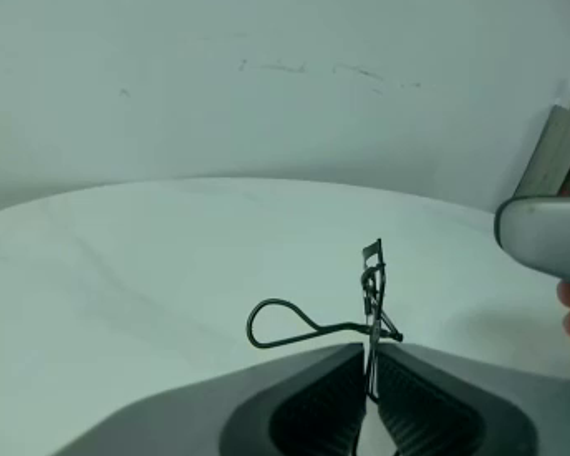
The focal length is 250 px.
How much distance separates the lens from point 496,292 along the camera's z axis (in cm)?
21.5

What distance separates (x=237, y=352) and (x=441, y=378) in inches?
5.82

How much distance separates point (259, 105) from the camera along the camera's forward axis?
338 millimetres

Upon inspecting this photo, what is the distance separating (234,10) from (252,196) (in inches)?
9.45

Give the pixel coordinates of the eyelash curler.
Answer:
(368, 299)

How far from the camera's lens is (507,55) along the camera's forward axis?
0.326 m

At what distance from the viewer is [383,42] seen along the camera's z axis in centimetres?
30.6

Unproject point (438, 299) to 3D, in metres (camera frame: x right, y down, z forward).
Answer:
(0.150, 0.075, 0.214)

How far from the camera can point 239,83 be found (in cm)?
31.7

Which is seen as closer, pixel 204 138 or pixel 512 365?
pixel 512 365

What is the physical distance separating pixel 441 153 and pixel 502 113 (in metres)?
0.216

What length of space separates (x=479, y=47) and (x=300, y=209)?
469mm

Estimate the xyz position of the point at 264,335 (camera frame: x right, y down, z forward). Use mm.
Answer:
(-18, 81, 189)

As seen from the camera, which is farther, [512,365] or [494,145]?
[494,145]

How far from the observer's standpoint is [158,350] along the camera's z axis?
0.577 feet

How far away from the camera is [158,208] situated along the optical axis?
0.317m

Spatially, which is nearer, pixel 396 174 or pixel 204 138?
pixel 204 138

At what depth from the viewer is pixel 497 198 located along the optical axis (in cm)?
58.7
